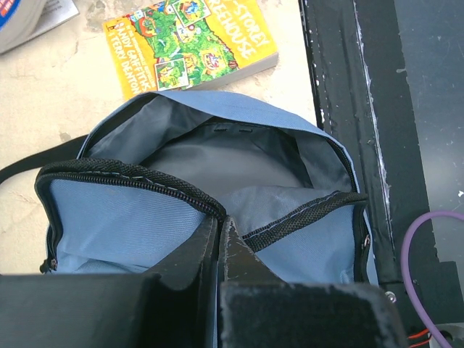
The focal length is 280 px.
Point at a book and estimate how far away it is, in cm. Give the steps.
Pixel: (177, 43)
Edge pixels: (115, 67), (264, 21)
Apparent size = sqrt((264 - 115)**2 + (67 - 21)**2) = 156 px
Real size ~ 19.5 cm
Distance = focal length * real size / apparent size = 280 * 19.5 / 156 = 35.0 cm
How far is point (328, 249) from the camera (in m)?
0.228
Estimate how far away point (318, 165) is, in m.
0.322
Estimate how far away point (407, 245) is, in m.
0.288
